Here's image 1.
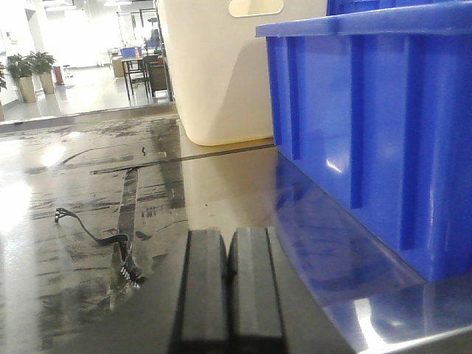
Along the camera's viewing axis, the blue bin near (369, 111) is 27 cm out.
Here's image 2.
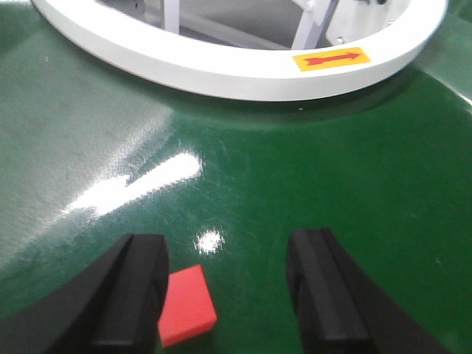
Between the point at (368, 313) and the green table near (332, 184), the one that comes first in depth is the point at (368, 313).
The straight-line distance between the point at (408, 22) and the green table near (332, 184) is 24 cm.
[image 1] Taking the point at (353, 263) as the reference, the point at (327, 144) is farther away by 8 cm.
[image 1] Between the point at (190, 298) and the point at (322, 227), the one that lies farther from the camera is the point at (322, 227).
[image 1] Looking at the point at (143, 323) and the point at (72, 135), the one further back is the point at (72, 135).
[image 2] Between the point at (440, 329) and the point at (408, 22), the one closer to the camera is the point at (440, 329).
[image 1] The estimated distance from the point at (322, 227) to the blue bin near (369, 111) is 11 cm.
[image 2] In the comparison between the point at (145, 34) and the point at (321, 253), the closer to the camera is the point at (321, 253).
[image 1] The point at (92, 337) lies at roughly 7 cm from the camera.
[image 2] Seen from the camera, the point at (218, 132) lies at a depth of 35 cm.
